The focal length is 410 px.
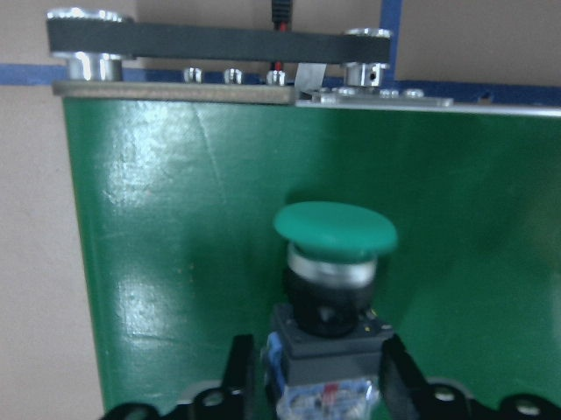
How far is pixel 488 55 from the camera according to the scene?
20.3cm

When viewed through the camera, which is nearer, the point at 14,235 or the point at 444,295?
the point at 444,295

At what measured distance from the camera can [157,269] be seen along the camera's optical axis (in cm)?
15.2

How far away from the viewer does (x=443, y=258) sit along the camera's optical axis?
0.16 metres

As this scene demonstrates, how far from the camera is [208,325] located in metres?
0.16

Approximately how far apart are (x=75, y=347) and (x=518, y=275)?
24.0cm

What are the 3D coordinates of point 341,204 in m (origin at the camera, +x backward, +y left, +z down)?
(-0.148, -0.021, -0.003)

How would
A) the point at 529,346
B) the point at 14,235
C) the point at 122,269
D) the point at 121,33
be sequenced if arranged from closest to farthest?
the point at 121,33
the point at 122,269
the point at 529,346
the point at 14,235

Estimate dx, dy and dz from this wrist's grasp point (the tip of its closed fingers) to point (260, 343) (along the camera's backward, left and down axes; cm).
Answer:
(-0.4, 2.1, -0.4)

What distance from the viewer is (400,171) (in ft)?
0.48

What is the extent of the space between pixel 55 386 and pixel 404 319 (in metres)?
0.22

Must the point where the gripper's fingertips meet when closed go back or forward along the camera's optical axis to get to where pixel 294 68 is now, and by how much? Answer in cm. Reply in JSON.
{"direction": "forward", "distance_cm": 3.9}

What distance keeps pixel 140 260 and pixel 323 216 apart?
0.228ft

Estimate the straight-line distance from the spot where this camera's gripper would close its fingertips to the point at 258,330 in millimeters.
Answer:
25

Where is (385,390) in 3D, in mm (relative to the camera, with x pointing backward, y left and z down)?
(-146, -37, 64)

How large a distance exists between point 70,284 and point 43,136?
84 millimetres

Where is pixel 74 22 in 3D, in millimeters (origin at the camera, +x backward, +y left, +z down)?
(-125, 65, -59)

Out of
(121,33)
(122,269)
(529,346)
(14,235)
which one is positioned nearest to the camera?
(121,33)

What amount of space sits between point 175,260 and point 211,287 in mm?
17

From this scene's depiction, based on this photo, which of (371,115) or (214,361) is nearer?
(371,115)

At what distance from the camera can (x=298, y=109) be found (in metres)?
0.14

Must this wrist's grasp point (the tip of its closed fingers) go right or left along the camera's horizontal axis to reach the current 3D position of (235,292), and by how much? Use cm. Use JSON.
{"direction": "left", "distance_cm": 3.1}

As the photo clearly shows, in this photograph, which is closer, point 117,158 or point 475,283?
point 117,158

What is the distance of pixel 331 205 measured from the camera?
0.481 ft

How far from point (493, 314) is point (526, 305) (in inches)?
0.55

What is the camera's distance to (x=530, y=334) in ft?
0.56

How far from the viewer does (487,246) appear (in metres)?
0.16
